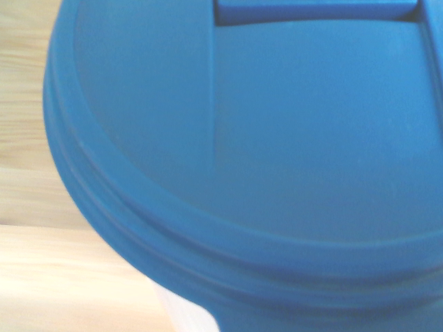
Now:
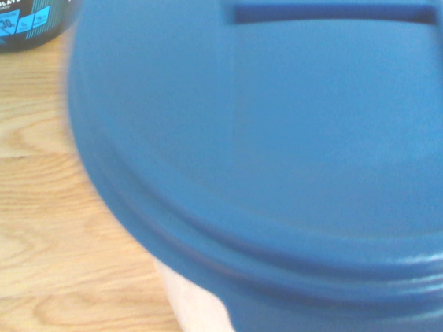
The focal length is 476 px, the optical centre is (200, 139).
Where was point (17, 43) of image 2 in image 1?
out of view
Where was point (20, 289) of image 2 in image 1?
out of view
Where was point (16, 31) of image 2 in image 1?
out of view
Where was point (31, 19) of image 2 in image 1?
out of view
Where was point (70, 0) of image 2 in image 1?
out of view
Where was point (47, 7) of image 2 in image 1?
out of view
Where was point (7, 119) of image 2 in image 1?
out of view
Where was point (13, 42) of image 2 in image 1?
out of view
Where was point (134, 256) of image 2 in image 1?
out of view
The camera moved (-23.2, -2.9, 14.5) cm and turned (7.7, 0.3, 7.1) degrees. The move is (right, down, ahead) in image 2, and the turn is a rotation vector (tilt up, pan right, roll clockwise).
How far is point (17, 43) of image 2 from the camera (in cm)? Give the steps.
Match in image 1: out of view, so can't triangulate
Depth by eye ≈ 37.5 cm
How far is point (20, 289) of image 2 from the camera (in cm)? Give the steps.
Match in image 1: out of view, so can't triangulate
Depth by eye ≈ 28.5 cm
